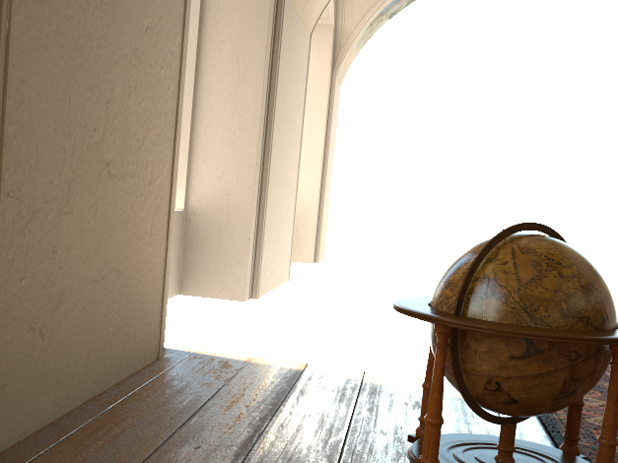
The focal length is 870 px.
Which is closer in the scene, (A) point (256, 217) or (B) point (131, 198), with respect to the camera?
(B) point (131, 198)

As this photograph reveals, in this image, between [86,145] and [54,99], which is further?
[86,145]

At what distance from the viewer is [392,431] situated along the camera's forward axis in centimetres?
564

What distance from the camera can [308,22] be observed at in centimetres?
1430

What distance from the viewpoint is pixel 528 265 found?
4.00 meters

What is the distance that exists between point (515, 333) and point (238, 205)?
26.6 feet

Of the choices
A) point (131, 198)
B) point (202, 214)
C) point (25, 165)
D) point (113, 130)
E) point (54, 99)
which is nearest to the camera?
point (25, 165)

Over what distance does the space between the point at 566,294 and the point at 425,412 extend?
1209 mm

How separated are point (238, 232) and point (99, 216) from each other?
599 cm

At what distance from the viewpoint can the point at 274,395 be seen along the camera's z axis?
6339mm

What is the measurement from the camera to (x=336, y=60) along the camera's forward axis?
19.6 metres

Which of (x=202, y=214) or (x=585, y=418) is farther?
(x=202, y=214)

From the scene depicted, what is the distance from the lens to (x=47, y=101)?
4717 millimetres

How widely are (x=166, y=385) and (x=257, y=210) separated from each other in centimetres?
572

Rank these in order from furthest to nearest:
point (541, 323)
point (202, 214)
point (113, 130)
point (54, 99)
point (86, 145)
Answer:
point (202, 214), point (113, 130), point (86, 145), point (54, 99), point (541, 323)

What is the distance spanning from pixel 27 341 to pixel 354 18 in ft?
51.3

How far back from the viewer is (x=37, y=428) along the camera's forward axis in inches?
194

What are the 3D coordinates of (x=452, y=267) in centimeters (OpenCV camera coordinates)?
(70, 18, 427)

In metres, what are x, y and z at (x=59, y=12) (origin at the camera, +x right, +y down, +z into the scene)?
(-1.35, -1.18, 4.78)

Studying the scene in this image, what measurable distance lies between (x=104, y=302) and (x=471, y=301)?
112 inches

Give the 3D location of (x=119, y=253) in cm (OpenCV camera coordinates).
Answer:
(-132, 16, 610)

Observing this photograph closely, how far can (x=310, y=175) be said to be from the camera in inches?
763

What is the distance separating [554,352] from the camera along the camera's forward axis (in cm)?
389
